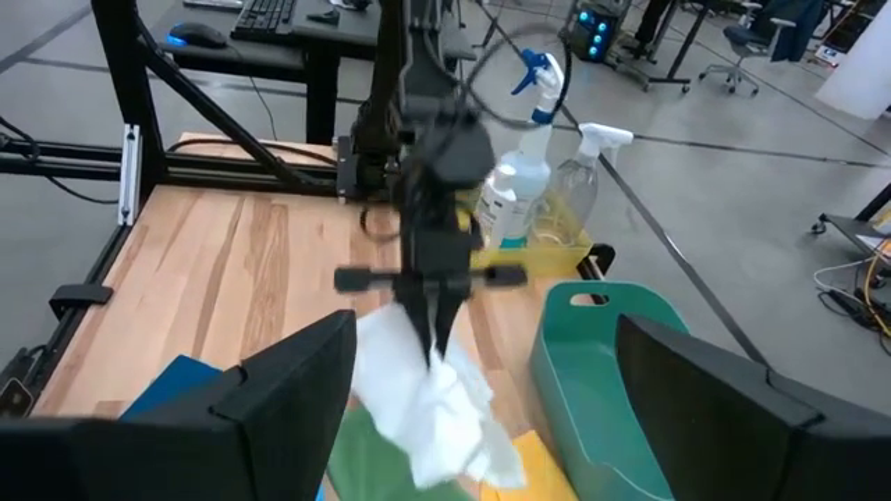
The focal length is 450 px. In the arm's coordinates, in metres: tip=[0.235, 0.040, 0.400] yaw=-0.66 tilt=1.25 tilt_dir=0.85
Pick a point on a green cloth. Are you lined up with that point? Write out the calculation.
Green cloth: at (369, 473)
Going straight down, the gripper lands: below the picture
Gap right in the picture: about -0.015 m
Gap up in the picture: about 0.150 m
Picture right, in the arm's axes = (cos(yaw), sin(yaw)) = (cos(-0.66), sin(-0.66)) = (0.790, -0.613)
Picture up, in the arm's axes = (-sin(yaw), cos(yaw)) = (0.613, 0.790)
Move = gap right * picture right + gap up * picture up = -0.015 * (0.790, -0.613) + 0.150 * (0.613, 0.790) = (0.080, 0.128) m
New position = tip + move = (0.235, 0.040) + (0.080, 0.128) = (0.315, 0.168) m
Distance to move = sqrt(0.080^2 + 0.128^2) = 0.151 m
Lined up (within 0.02 m)? 0.151 >= 0.02, so no
